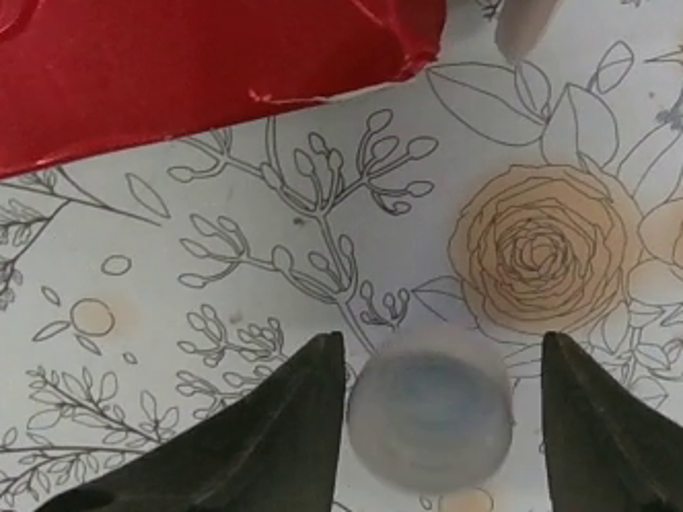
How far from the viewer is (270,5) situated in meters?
0.10

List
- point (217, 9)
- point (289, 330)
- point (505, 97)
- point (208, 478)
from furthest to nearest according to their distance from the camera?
point (289, 330)
point (505, 97)
point (217, 9)
point (208, 478)

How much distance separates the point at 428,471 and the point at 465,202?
0.190ft

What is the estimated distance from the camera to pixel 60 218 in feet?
0.57

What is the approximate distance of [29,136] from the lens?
0.380ft

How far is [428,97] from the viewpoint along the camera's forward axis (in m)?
0.15

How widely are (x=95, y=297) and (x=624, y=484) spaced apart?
12.9cm

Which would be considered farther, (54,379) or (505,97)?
(54,379)

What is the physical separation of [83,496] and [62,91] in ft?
0.18

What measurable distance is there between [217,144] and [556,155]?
2.64 inches

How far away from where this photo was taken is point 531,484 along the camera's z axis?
0.18 meters

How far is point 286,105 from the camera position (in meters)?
0.11

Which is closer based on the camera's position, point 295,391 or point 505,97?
point 295,391

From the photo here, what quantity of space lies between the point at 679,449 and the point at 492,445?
0.274ft

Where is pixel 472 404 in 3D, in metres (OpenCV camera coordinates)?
(0.027, 0.030, 0.165)

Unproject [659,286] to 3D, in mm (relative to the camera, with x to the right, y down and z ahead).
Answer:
(67, 7, 164)

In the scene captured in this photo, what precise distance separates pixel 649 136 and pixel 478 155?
1.34 inches

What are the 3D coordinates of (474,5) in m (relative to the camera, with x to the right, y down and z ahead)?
(0.025, -0.047, 0.148)

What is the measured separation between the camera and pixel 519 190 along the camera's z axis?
160mm

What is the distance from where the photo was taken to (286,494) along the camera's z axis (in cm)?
9.4

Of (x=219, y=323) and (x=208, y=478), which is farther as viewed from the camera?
(x=219, y=323)

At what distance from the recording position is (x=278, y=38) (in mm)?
104

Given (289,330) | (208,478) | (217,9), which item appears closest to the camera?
(208,478)
